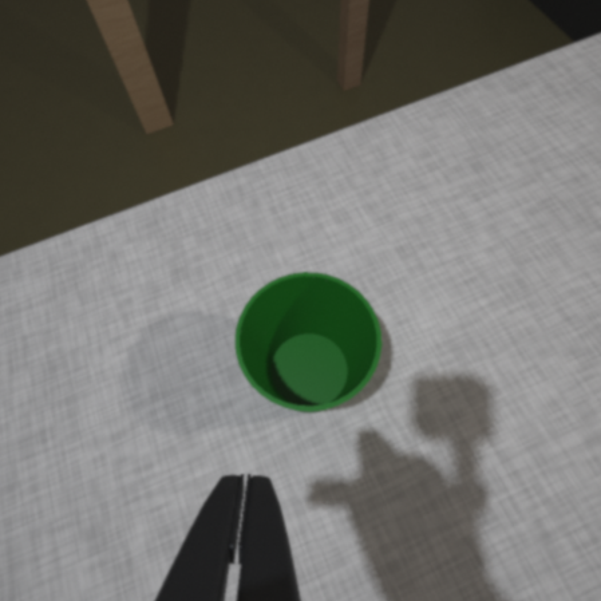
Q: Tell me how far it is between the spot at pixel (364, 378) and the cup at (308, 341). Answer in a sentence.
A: From the spot at pixel (364, 378) to the cup at (308, 341) it is 9.3 centimetres.
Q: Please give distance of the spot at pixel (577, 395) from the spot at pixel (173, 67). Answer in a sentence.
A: The distance of the spot at pixel (577, 395) from the spot at pixel (173, 67) is about 185.7 centimetres.
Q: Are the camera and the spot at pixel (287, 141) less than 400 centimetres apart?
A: Yes.
